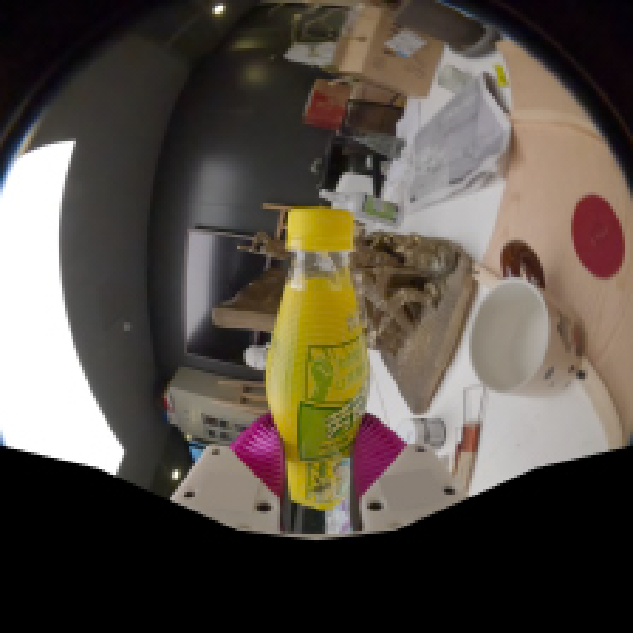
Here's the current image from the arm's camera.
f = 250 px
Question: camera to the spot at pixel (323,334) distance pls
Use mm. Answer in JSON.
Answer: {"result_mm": 101}

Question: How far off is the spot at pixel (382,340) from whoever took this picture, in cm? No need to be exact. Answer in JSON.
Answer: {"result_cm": 45}

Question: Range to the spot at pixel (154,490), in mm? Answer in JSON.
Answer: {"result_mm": 2563}

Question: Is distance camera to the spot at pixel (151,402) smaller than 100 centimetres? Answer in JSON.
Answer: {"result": false}

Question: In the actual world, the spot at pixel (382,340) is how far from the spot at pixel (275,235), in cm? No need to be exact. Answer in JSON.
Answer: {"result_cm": 202}

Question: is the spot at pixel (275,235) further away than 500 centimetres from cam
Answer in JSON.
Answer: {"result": false}

